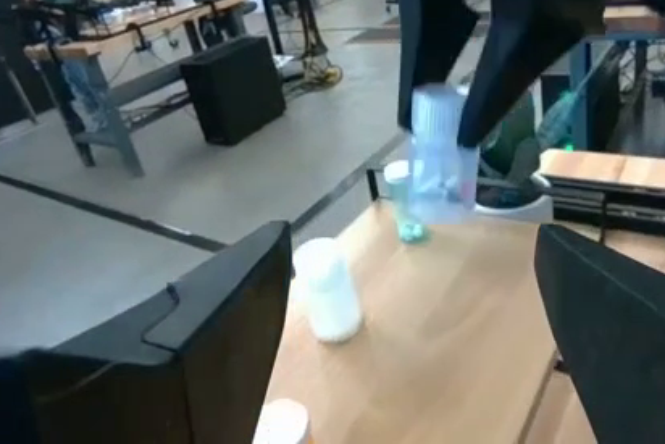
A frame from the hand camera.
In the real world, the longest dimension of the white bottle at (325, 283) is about sixty-six millimetres.
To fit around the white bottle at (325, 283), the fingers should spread thirty-one millimetres.
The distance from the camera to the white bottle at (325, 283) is three hundred seventeen millimetres.
